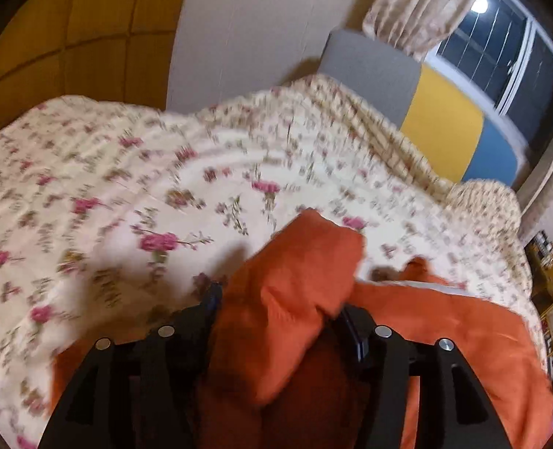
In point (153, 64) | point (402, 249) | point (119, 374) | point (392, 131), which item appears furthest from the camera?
point (153, 64)

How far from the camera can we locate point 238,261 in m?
0.166

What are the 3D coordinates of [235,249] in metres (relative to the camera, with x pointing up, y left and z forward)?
(-0.019, 0.031, 0.173)

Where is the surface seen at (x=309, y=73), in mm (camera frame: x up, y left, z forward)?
(778, -172, 979)

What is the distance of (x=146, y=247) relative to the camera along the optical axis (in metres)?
0.148

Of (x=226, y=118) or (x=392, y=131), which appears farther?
(x=392, y=131)

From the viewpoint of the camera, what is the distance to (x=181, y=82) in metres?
1.199

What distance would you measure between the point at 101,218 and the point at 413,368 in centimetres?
22.8

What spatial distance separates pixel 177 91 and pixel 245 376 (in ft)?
5.453

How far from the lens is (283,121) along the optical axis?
0.446 metres

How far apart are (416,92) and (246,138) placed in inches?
30.72

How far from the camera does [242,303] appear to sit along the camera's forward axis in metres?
0.086

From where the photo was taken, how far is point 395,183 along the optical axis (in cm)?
49.3

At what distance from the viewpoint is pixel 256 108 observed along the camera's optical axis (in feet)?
1.654

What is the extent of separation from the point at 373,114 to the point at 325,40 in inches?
21.63

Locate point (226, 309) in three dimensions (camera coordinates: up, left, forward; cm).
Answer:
(-3.5, 2.0, 8.7)

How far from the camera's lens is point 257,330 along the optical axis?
75 mm

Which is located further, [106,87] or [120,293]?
[106,87]

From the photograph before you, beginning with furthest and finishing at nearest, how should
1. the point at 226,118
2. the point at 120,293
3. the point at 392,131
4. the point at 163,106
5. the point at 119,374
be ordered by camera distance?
the point at 163,106
the point at 392,131
the point at 226,118
the point at 120,293
the point at 119,374

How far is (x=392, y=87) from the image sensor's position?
0.661 m

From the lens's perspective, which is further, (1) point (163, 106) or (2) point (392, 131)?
(1) point (163, 106)

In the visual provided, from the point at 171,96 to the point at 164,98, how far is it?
55mm

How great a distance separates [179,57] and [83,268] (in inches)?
61.35
